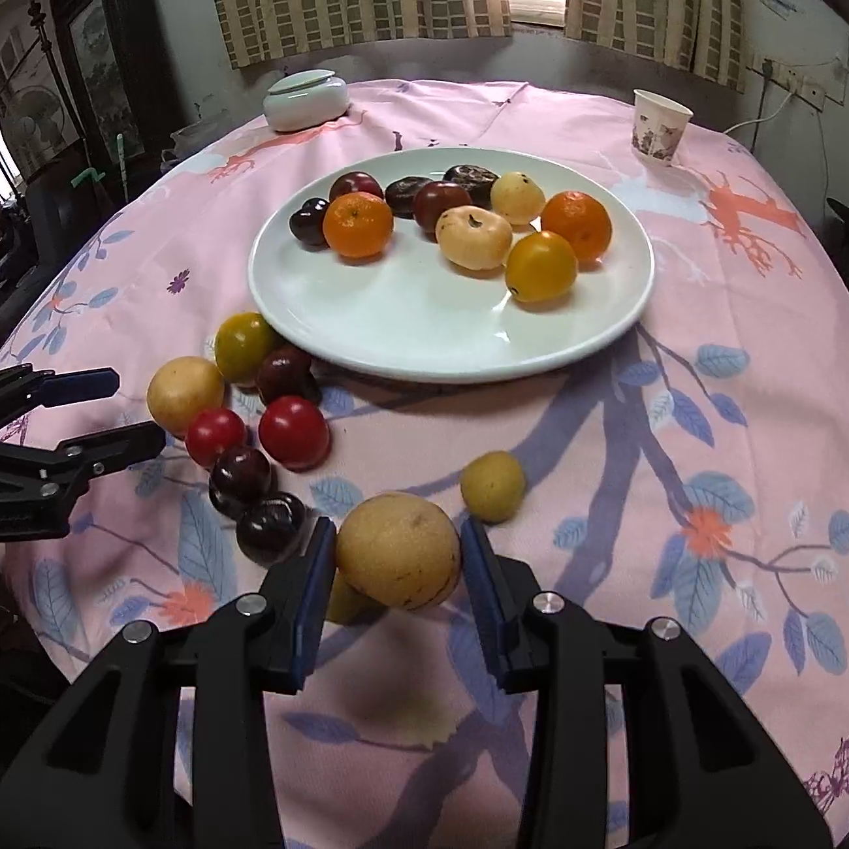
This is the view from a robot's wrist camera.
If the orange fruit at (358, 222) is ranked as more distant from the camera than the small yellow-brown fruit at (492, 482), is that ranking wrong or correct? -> correct
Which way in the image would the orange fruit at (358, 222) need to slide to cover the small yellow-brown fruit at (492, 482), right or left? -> right
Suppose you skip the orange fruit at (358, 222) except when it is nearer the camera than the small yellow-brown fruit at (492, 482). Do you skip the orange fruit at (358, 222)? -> yes
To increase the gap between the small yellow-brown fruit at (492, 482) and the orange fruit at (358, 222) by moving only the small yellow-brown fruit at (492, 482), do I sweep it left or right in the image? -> right
